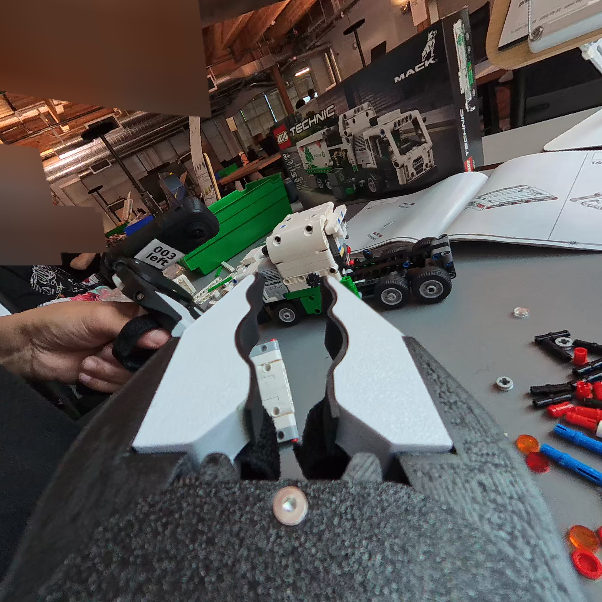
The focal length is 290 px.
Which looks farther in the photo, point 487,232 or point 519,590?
point 487,232

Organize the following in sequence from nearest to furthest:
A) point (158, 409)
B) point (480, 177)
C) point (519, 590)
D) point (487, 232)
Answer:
1. point (519, 590)
2. point (158, 409)
3. point (487, 232)
4. point (480, 177)

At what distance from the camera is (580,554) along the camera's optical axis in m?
0.102

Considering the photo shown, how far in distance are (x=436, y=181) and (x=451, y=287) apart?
0.264 metres

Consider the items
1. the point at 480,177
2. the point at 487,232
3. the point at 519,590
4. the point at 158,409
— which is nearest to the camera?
the point at 519,590

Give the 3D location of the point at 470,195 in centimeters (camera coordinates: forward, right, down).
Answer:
(36.1, 20.9, -12.9)

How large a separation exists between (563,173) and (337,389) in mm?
367

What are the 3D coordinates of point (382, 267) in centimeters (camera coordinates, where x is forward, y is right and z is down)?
(26.6, 7.5, -3.0)

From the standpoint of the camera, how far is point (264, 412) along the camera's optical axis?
199mm

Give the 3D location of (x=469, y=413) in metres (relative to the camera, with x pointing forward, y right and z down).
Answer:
(0.069, 0.041, 0.027)

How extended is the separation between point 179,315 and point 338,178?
17.89 inches

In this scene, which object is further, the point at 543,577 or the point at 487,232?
the point at 487,232

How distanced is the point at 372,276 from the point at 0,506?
0.999ft

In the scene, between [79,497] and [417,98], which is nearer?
[79,497]

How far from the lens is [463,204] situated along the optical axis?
0.350m

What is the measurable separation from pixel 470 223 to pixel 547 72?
1.271 metres

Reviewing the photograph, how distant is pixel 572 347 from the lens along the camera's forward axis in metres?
0.166

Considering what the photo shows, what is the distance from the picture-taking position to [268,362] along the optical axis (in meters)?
0.216

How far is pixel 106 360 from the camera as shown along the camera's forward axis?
9.52 inches

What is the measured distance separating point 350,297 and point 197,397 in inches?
2.66

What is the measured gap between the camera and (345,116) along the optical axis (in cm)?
47.5

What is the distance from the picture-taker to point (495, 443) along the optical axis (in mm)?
63

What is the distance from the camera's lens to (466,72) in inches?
14.83
